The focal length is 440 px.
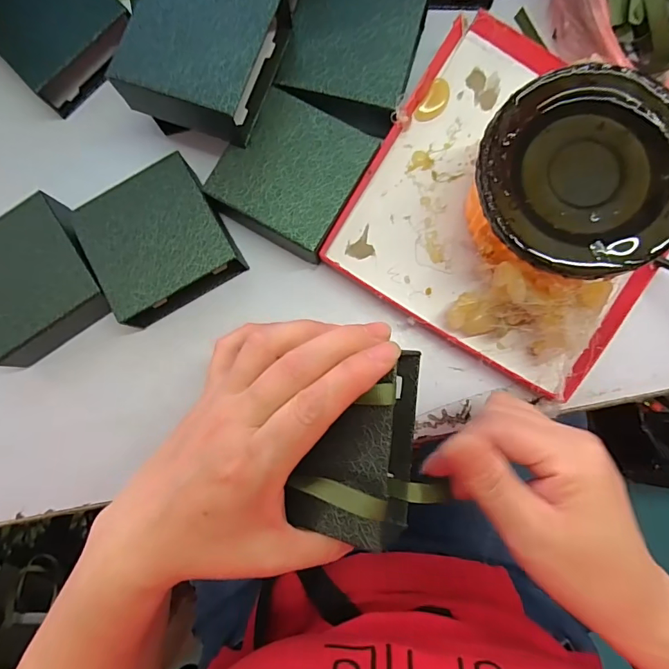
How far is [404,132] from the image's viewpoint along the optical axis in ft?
1.05

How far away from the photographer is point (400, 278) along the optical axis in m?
0.32

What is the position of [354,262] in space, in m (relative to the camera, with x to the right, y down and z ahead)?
(0.014, -0.053, 0.320)

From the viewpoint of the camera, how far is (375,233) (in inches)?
12.66

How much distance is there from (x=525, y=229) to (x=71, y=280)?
0.953ft

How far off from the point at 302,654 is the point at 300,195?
27.2 cm

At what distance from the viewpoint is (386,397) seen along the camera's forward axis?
204mm

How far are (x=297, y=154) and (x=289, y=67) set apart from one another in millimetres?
65

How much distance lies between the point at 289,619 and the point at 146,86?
40.2 centimetres

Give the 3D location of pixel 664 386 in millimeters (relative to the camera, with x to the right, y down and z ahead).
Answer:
(225, 35, 312)

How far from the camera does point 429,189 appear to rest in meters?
0.32

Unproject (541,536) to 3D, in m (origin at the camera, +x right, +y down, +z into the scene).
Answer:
(0.093, 0.091, 0.204)

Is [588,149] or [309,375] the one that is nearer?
[309,375]

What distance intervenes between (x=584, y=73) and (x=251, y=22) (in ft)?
0.65

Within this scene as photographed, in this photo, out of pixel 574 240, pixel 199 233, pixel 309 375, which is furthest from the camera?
pixel 199 233

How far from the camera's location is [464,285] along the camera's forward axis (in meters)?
0.32

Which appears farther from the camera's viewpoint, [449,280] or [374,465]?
[449,280]

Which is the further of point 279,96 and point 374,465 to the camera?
point 279,96

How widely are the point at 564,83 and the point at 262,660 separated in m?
0.35

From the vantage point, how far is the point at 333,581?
357 millimetres

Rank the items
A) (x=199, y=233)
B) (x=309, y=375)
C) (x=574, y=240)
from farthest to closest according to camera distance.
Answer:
1. (x=199, y=233)
2. (x=574, y=240)
3. (x=309, y=375)

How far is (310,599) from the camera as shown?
0.36 m

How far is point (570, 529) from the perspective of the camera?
201mm
